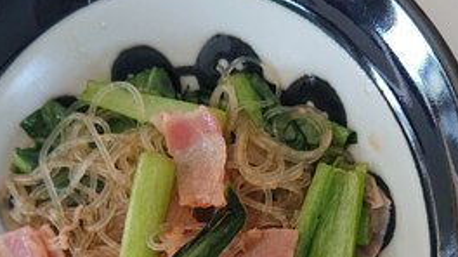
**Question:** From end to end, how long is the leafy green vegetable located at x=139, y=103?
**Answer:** 45 millimetres

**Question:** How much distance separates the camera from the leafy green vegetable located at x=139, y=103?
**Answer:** 451 millimetres

